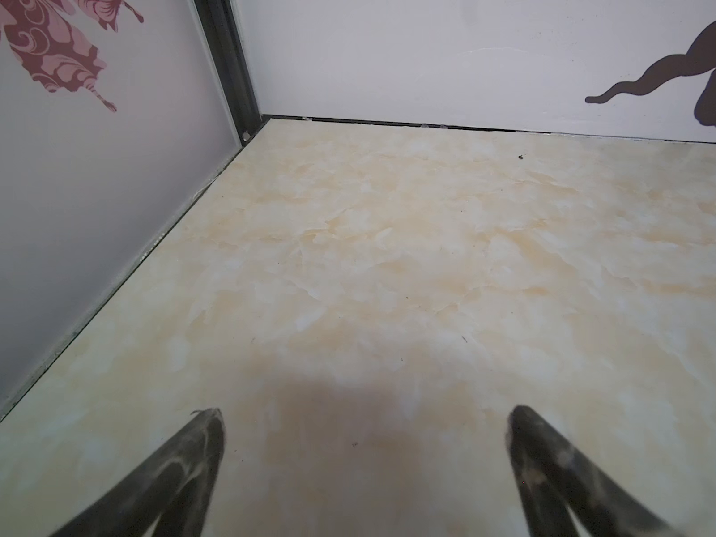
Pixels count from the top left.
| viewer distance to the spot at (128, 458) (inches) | 6.4 |
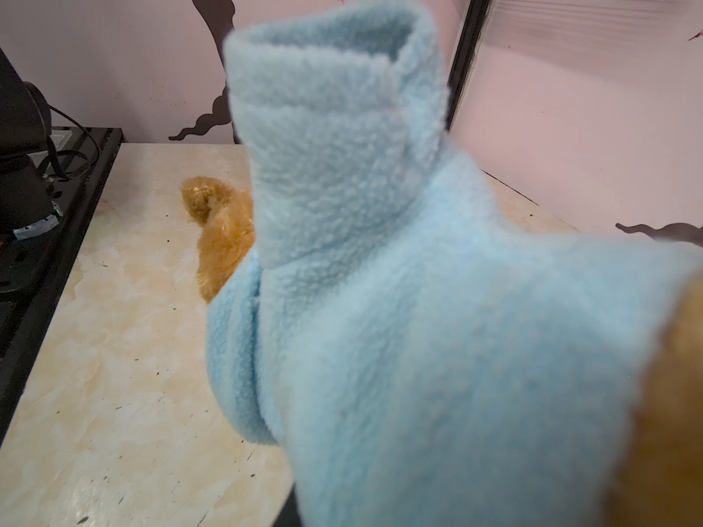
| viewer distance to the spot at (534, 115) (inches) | 23.4 |
